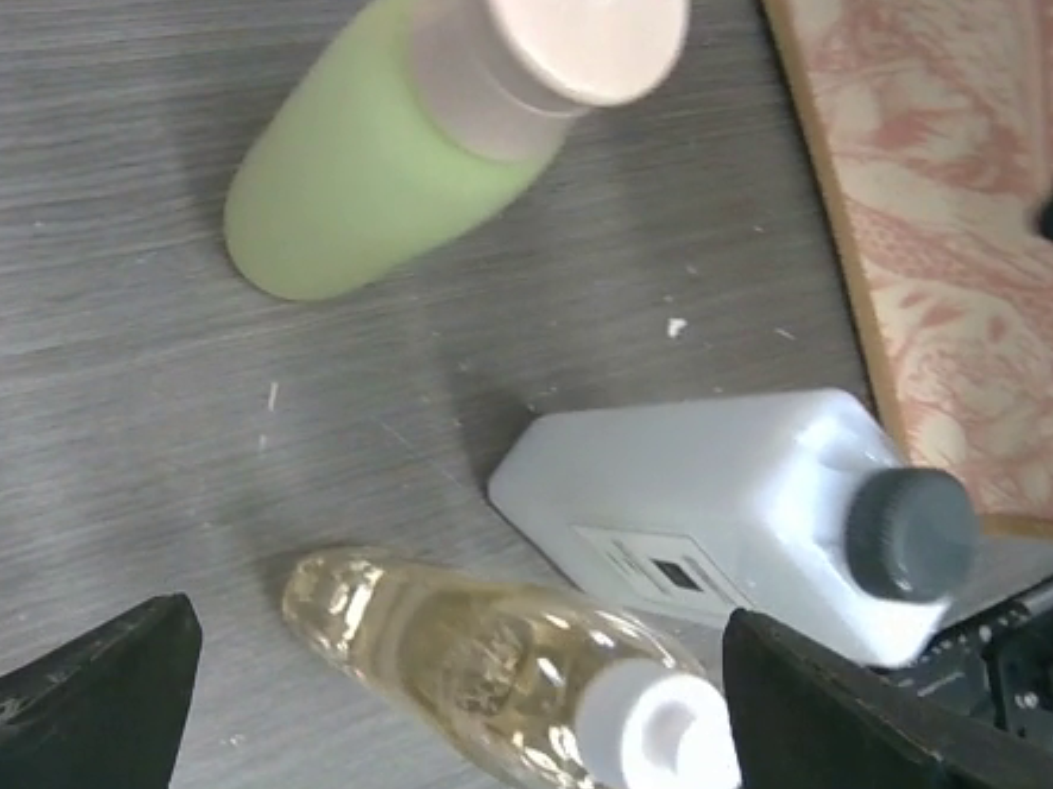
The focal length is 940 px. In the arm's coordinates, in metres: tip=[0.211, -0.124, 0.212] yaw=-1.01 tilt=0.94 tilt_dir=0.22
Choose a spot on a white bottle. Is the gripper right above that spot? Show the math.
White bottle: at (773, 505)
Where the gripper would land: (219, 547)
Offset right in the image ≈ 0.110 m
Offset up in the image ≈ 0.019 m
Image right, in the arm's axes = (cos(yaw), sin(yaw)) = (cos(-1.01), sin(-1.01)) = (0.532, -0.847)
Image up, in the arm's axes = (-sin(yaw), cos(yaw)) = (0.847, 0.532)
Move = offset right × image right + offset up × image up = 0.110 × (0.532, -0.847) + 0.019 × (0.847, 0.532) = (0.075, -0.083) m
New position = tip + move = (0.211, -0.124) + (0.075, -0.083) = (0.286, -0.207) m
Length of the move = √(0.075² + (-0.083)²) = 0.112 m
Lined up (within 0.02 m)? 0.112 ≥ 0.02, so no
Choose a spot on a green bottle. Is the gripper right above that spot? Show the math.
Green bottle: at (448, 96)
Where the gripper would land: (219, 547)
Offset right in the image ≈ 0.020 m
Offset up in the image ≈ 0.107 m
Image right, in the arm's axes = (cos(yaw), sin(yaw)) = (cos(-1.01), sin(-1.01)) = (0.532, -0.847)
Image up, in the arm's axes = (-sin(yaw), cos(yaw)) = (0.847, 0.532)
Move = offset right × image right + offset up × image up = 0.020 × (0.532, -0.847) + 0.107 × (0.847, 0.532) = (0.101, 0.040) m
New position = tip + move = (0.211, -0.124) + (0.101, 0.040) = (0.312, -0.084) m
Length of the move = √(0.101² + 0.040²) = 0.109 m
Lined up (within 0.02 m)? 0.109 ≥ 0.02, so no
